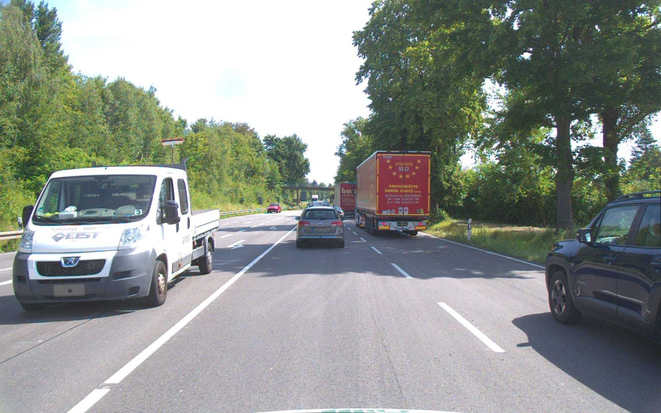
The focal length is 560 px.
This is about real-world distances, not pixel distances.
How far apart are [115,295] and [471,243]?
17760 mm

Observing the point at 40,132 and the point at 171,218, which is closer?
the point at 171,218

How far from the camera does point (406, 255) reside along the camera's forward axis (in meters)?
17.4

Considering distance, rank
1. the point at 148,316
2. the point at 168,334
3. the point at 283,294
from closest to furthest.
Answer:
the point at 168,334
the point at 148,316
the point at 283,294

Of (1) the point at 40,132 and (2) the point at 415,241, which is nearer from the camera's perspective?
(2) the point at 415,241

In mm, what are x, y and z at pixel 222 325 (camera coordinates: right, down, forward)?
(-1437, 1484, 7048)

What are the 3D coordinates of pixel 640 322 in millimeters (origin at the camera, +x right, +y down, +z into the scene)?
(3070, 1145, 5607)

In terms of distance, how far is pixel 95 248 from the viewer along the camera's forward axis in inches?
306

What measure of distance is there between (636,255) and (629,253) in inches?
4.9

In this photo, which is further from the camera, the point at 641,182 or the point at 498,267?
the point at 641,182

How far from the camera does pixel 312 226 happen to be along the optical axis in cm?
1905

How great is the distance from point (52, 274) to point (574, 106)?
17925 millimetres

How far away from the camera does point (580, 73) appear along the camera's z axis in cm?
1684

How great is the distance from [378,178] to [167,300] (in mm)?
17838

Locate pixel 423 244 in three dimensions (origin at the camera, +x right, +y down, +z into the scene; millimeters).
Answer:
(3499, 1566, 22077)

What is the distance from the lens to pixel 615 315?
6168 millimetres

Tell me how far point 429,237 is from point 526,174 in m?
15.1

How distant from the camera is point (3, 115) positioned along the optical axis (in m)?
36.2

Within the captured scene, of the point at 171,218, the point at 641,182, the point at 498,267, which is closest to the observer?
the point at 171,218

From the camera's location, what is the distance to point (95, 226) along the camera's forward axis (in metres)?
8.12

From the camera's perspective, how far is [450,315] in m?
7.72

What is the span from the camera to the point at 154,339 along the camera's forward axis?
641 cm

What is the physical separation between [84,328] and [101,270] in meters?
0.98
